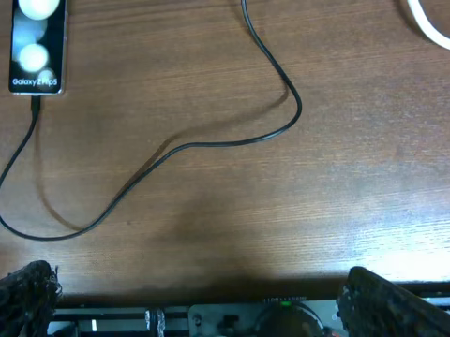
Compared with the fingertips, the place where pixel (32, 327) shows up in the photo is lower.
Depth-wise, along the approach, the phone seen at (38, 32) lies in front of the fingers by 32.7 cm.
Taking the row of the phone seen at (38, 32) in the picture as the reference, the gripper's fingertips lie below it.
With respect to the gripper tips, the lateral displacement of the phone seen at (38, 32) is 19.9 cm left.
